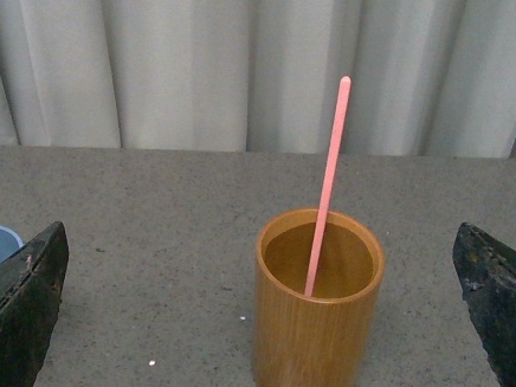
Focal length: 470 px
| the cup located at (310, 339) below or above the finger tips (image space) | below |
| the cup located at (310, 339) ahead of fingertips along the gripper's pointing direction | 10.8 cm |
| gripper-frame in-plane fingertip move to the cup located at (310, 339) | right by 5.2 cm; down by 18.5 cm |
